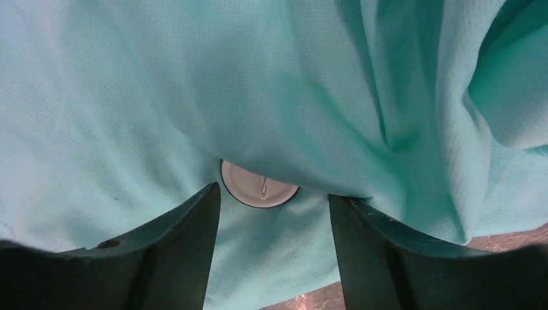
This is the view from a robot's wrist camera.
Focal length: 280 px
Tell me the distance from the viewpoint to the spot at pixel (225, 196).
150 mm
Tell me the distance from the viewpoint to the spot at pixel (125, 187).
155 mm
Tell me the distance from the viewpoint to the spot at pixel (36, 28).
122 mm
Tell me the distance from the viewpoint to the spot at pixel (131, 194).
157 mm
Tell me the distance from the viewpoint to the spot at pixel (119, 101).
137 mm
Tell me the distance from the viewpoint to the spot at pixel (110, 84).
133 mm
